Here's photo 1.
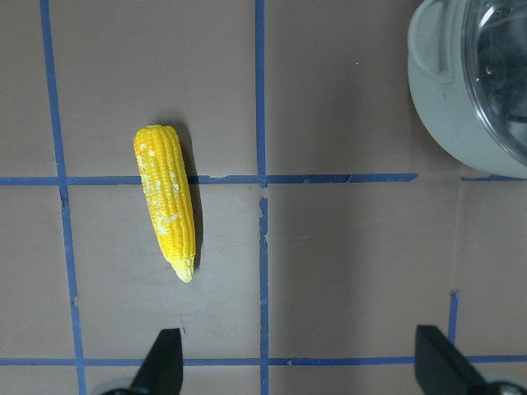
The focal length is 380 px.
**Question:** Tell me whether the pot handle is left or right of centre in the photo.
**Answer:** right

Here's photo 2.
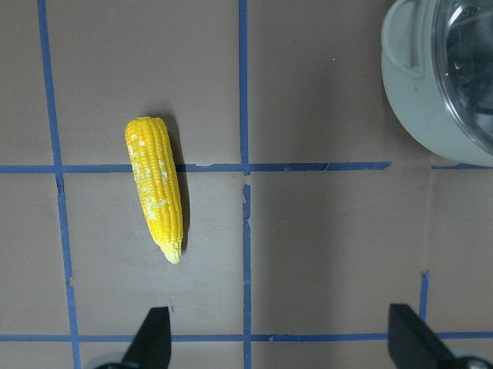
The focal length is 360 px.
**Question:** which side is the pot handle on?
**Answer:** right

